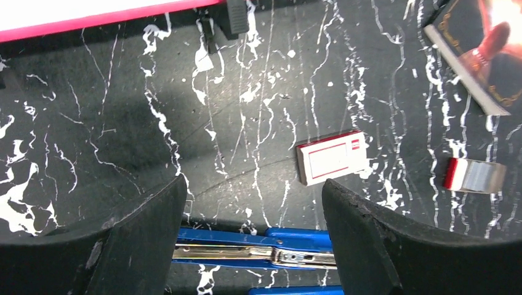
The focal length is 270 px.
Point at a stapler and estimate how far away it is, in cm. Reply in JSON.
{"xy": [258, 253], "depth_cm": 23.7}
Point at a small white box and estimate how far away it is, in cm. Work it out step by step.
Location: (332, 157)
Edge pixels: (298, 167), (366, 148)
Apparent span = √((366 - 298)² + (167 - 148)²) = 71 px
Physical span ≈ 7.3 cm
Distance = focal length × physical span / apparent span = 270 × 7.3 / 71 = 27.8 cm
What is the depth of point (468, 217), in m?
0.340
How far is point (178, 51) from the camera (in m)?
0.216
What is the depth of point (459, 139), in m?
0.315
